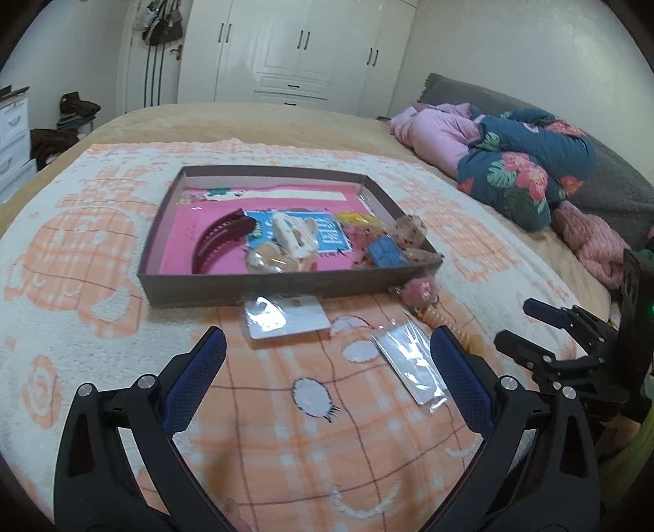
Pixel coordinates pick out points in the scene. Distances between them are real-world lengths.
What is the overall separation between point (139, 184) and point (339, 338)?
15.22 inches

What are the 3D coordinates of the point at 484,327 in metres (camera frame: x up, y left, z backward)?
(-0.075, -0.179, -0.238)

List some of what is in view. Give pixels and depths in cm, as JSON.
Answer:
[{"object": "pink pom-pom", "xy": [421, 291], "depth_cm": 23.5}, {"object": "box", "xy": [286, 287], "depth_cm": 20.7}, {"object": "coil clip", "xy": [466, 338], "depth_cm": 21.0}]

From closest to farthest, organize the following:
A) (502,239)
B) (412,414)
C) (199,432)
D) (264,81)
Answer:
(199,432) < (412,414) < (502,239) < (264,81)

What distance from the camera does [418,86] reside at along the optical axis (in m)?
2.09

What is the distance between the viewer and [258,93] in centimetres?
209.3

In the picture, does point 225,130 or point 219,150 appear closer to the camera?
point 219,150

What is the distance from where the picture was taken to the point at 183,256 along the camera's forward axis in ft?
0.76

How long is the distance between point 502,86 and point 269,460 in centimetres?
231.1

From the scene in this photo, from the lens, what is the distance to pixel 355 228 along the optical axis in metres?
0.31

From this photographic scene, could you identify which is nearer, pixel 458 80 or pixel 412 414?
pixel 412 414

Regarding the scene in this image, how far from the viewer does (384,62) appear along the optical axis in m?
2.17

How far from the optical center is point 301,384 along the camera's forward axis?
0.16m

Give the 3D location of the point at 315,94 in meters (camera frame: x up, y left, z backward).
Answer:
(1.774, 0.122, -2.277)

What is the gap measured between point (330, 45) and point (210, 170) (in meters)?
2.65

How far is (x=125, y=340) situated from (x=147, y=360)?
0.03 m

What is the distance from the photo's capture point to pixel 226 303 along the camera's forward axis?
0.20 m

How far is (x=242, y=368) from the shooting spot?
0.16 m
